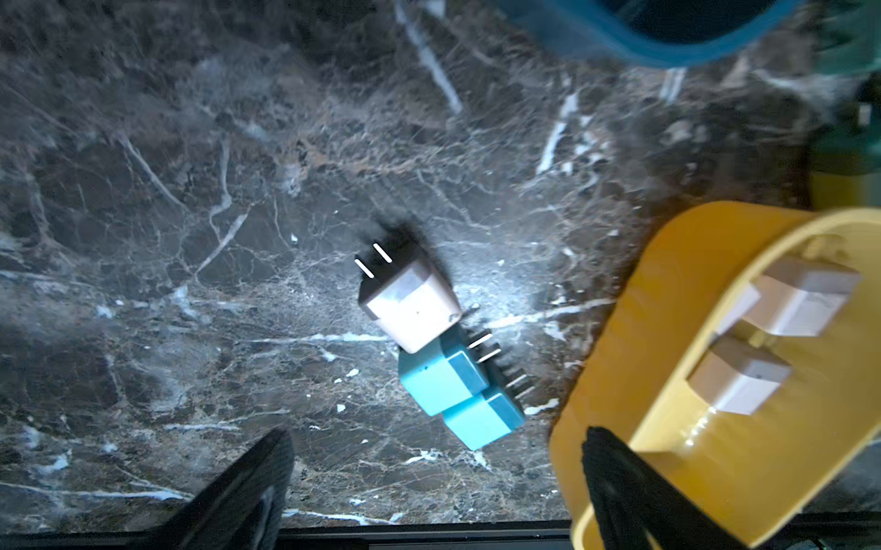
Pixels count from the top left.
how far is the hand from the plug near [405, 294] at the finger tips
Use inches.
3.0 in in a straight line.
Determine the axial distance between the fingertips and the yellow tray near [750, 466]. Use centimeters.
Something like 7.8 cm.
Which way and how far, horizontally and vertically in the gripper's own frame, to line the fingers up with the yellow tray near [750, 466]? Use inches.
You'd move 9.1 in to the right and 5.3 in down.
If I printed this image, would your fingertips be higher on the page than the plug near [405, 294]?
No.
